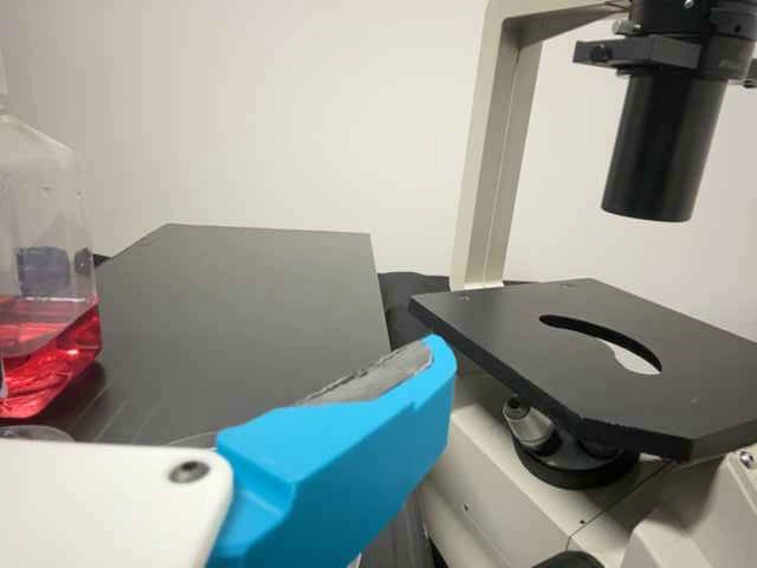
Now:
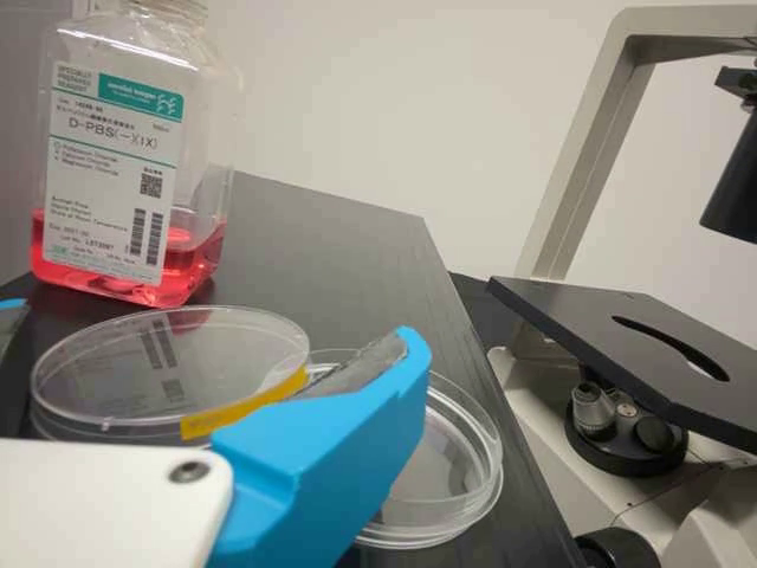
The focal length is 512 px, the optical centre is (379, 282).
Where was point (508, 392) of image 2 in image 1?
[457, 411]
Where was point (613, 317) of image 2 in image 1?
[541, 318]
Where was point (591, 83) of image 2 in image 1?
[480, 76]
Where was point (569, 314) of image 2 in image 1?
[489, 325]
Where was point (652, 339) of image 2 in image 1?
[580, 336]
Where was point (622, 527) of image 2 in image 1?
[575, 549]
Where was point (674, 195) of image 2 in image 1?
hidden
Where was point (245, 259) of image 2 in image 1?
[145, 330]
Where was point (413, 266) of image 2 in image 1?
[341, 296]
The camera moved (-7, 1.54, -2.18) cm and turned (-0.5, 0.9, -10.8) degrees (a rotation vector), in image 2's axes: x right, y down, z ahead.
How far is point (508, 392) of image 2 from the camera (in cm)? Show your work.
Same point in image 1: (457, 411)
Lens distortion: small
Without the rotation = (457, 411) rotated by (0.5, -0.9, 10.8) degrees = (424, 418)
Disparity in x = 424 − 508 = -84 px
Pixels from centre = 424 − 379 = 45 px
Depth = (focal length × move right − pixels from centre × move ahead) ÷ disparity = (512 × (-7) − 45 × (-2.18)) ÷ (-84) = (-3584 − (-98.1)) ÷ (-84) = -3485.9 ÷ (-84) = 41.5 cm
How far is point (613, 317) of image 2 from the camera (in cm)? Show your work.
Same point in image 1: (541, 318)
Lens distortion: small
Without the rotation = (541, 318) rotated by (0.5, -0.9, 10.8) degrees = (523, 342)
Disparity in x = 523 − 613 = -90 px
Pixels from centre = 523 − 379 = 144 px
Depth = (focal length × move right − pixels from centre × move ahead) ÷ disparity = (512 × (-7) − 144 × (-2.18)) ÷ (-90) = (-3584 − (-313.92)) ÷ (-90) = -3270.08 ÷ (-90) = 36.3 cm
